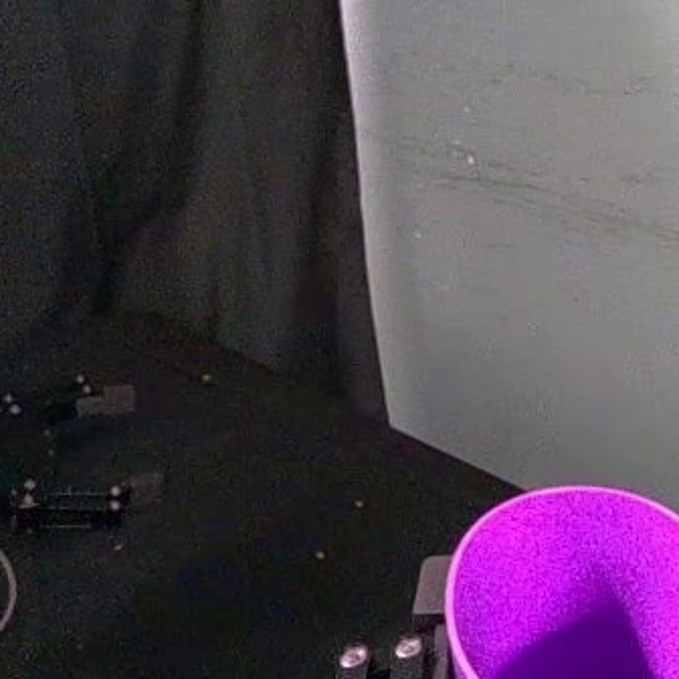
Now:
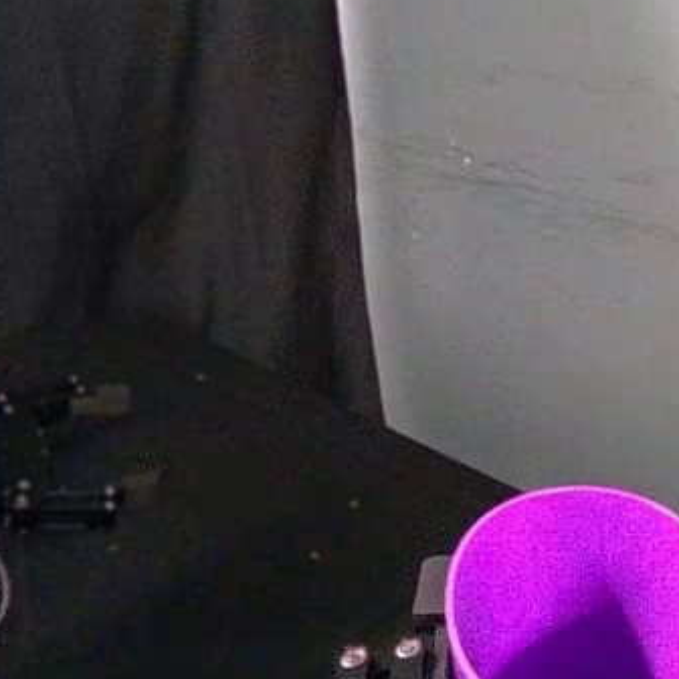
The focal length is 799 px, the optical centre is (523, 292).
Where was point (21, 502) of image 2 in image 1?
[27, 502]
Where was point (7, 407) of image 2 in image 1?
[13, 407]
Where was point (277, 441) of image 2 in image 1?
[281, 441]
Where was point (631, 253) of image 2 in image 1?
[634, 253]
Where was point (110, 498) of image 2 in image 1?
[115, 498]
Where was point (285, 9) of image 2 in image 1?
[289, 8]
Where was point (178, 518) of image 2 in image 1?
[183, 517]
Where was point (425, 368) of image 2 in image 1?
[428, 368]
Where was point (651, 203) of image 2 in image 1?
[654, 202]
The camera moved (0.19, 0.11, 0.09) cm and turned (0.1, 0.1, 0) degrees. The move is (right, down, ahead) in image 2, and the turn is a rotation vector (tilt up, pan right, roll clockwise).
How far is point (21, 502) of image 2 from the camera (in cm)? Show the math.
Match in image 1: (27, 502)
Lens distortion: too large to triangulate
Depth ~ 42.7 cm
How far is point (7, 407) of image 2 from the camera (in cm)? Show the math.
Match in image 1: (13, 407)
Lens distortion: too large to triangulate
Depth ~ 46.7 cm
